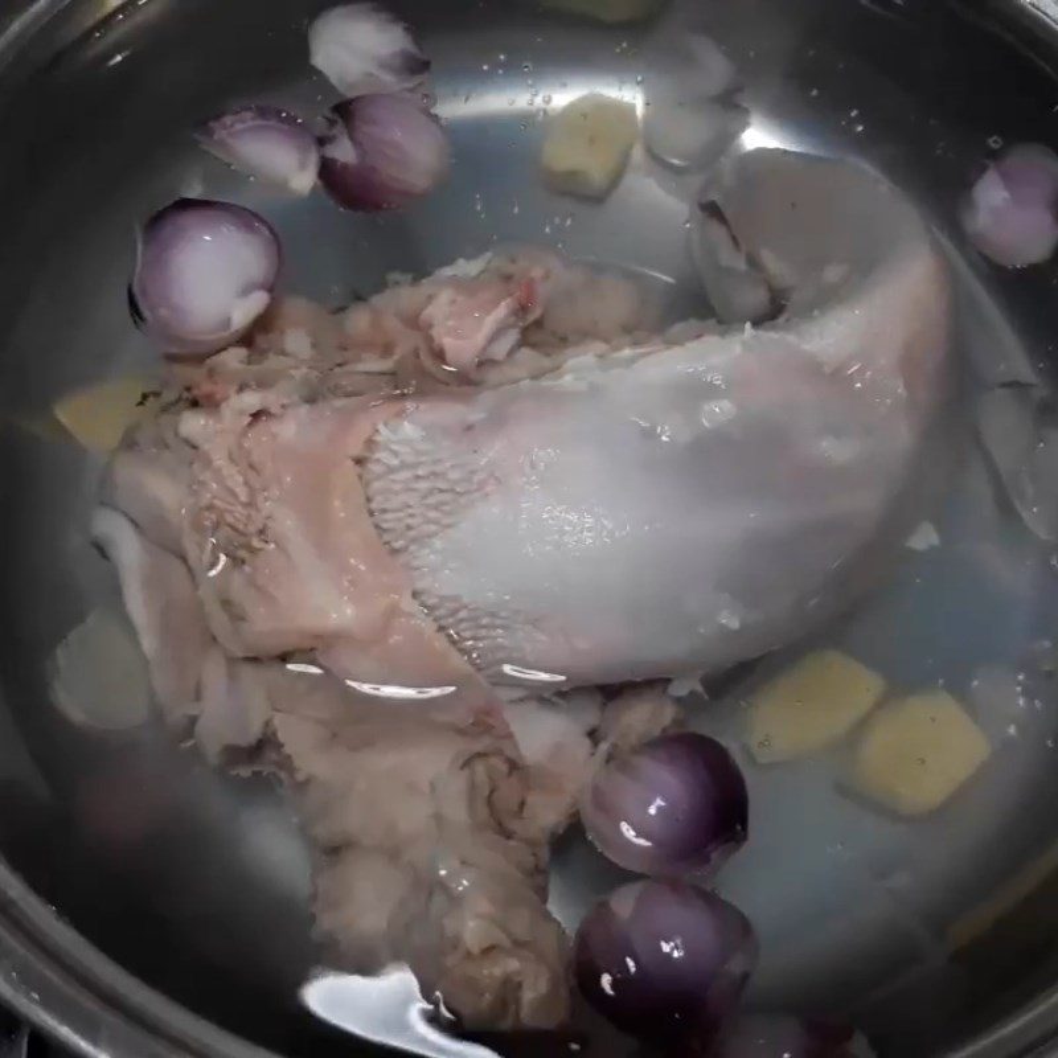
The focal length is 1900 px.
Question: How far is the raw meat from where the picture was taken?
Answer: Somewhere near 0.412 m.

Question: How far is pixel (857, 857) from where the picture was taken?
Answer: Somewhere near 0.474 m.

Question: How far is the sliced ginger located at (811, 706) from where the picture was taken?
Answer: Somewhere near 0.475 m.

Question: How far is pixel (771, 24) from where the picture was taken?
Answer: Somewhere near 0.541 m.

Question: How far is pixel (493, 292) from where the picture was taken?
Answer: Somewhere near 0.458 m.

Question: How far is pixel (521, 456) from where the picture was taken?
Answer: Somewhere near 0.414 m.

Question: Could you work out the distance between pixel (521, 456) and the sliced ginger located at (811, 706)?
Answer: Straight line: 0.112 m.

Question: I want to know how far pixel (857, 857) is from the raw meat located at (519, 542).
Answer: Around 0.131 m, point to point.

